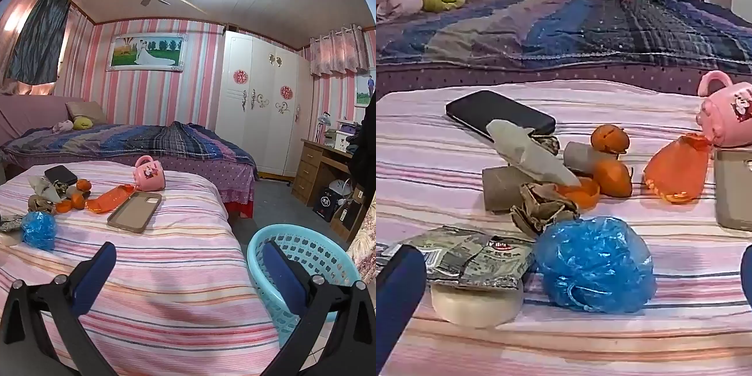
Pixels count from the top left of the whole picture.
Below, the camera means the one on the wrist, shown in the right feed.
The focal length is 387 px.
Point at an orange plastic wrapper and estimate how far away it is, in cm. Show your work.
Position in the image: (675, 171)
Opposite edges: (650, 160), (706, 172)
Apparent size = √((706 - 650)² + (172 - 160)²) = 57 px
Physical size ≈ 6.3 cm
Depth = focal length · physical size / apparent size = 387 · 6.3 / 57 = 42.8 cm
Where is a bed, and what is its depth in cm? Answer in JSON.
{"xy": [551, 43], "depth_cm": 106.7}
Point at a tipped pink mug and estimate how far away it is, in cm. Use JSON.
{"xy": [735, 112], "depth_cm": 43.2}
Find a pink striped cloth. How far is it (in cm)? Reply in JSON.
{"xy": [581, 367], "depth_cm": 19.1}
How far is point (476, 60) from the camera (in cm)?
103.6
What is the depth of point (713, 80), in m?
0.49
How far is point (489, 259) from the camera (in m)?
0.23
